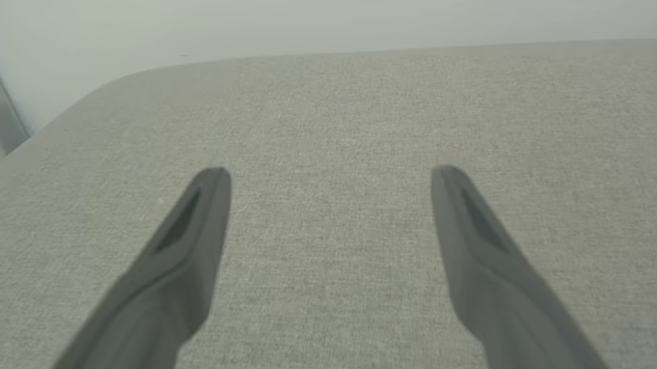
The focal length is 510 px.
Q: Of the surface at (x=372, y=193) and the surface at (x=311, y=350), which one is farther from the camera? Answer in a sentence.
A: I'd go with the surface at (x=372, y=193).
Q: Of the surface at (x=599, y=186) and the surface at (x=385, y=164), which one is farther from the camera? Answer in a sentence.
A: I'd go with the surface at (x=385, y=164).
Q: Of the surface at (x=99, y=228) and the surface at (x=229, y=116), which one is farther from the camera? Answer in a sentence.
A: I'd go with the surface at (x=229, y=116).
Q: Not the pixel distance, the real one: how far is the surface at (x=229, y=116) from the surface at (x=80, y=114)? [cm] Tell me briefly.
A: Around 17.4 cm.
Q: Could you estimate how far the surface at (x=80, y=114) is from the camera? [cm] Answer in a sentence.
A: I'd estimate 48.7 cm.
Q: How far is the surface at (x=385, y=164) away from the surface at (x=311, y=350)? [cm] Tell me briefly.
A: Best guess: 13.4 cm.
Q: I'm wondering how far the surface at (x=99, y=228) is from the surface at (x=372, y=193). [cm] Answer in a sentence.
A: I get 16.8 cm.
